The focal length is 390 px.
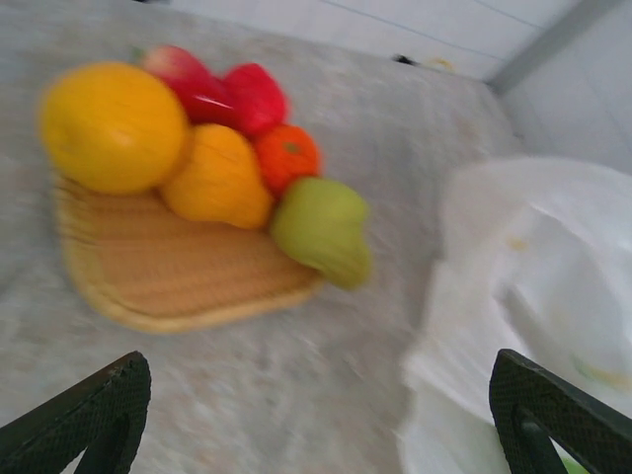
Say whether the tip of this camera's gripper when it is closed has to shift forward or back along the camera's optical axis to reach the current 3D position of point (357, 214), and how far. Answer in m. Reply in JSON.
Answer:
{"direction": "forward", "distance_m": 0.180}

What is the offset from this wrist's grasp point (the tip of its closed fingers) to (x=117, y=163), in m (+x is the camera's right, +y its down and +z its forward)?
(-0.114, -0.076, 0.124)

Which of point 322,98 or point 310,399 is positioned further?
point 322,98

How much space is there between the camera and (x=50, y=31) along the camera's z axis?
310 mm

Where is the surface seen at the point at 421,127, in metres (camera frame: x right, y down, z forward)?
(0.145, -0.152, 0.528)

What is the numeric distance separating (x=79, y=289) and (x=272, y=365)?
0.459ft

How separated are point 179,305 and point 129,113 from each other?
0.396 feet

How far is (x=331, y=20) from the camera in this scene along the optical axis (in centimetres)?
49.6

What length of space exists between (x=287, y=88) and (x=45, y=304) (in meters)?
0.311

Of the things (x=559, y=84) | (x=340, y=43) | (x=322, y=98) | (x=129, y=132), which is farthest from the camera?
(x=559, y=84)

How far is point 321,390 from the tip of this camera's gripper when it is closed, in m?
0.219

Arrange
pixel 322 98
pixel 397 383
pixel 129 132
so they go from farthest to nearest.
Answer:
pixel 322 98, pixel 397 383, pixel 129 132

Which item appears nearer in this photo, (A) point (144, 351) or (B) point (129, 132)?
(B) point (129, 132)

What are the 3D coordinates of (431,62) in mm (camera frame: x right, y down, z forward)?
(195, -295, 644)

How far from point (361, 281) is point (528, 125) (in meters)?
0.611

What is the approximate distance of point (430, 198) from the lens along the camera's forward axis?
469 mm

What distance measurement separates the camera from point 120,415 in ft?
0.270

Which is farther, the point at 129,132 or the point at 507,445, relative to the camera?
the point at 129,132

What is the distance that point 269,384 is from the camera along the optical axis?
11.01 inches

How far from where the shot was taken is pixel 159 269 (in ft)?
0.852

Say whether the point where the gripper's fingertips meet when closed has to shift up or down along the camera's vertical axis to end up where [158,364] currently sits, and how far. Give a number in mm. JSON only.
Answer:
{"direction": "down", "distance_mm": 49}

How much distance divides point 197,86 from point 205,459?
0.802 feet

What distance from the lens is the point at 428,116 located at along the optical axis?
55.0 cm

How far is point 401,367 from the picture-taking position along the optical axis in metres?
0.344

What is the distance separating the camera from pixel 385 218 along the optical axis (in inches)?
16.33

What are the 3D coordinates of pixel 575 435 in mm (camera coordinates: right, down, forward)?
(44, 33, 65)

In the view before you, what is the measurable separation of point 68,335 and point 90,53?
23.3 centimetres
